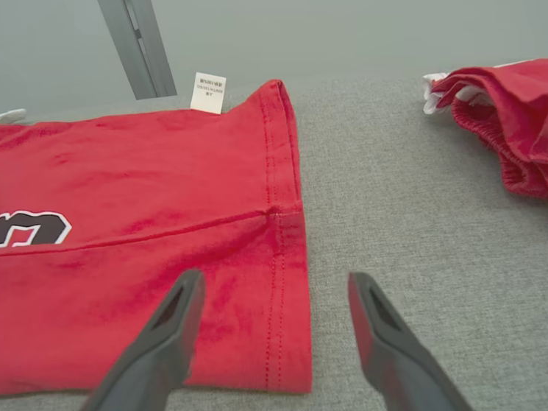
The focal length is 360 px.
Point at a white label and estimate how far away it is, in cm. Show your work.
Pixel: (208, 84)
Opposite edges: (205, 111), (211, 75)
Size in pixels = √((211 - 205)² + (111 - 75)²) = 36 px
Actual size ≈ 3.1 cm
Depth = focal length · actual size / size in pixels = 360 · 3.1 / 36 = 31.0 cm
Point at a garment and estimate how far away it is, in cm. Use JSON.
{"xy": [22, 239], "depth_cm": 21.6}
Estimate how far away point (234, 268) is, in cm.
18.4
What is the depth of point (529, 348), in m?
0.152
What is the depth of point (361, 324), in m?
0.091
